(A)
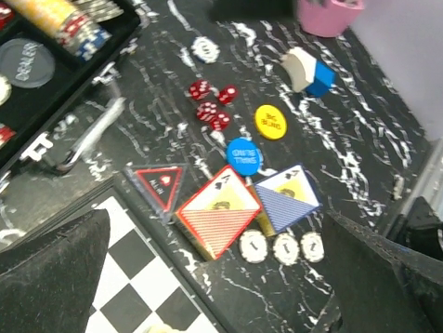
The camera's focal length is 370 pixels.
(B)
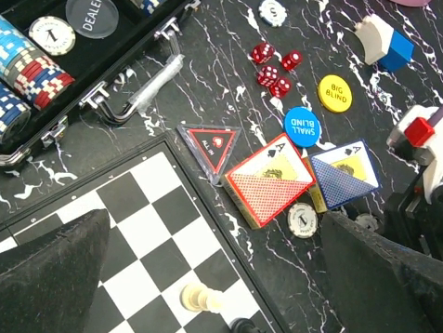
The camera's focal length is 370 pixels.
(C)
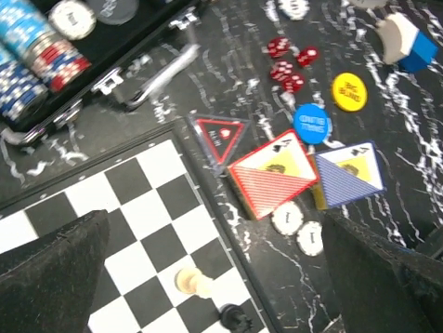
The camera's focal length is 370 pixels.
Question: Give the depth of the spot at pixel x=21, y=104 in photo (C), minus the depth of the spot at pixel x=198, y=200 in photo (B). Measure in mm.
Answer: -56 mm

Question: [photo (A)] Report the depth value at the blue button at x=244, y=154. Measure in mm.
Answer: 462 mm

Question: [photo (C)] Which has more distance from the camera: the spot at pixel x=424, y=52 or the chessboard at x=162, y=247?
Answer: The spot at pixel x=424, y=52

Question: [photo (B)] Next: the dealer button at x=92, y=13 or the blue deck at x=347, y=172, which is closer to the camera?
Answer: The dealer button

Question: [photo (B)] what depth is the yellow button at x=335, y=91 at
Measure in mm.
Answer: 471 mm

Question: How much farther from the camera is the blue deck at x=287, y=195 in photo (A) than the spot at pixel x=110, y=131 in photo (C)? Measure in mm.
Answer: 96 mm

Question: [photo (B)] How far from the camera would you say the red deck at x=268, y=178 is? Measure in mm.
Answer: 384 mm

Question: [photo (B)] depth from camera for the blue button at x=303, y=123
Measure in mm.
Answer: 438 mm

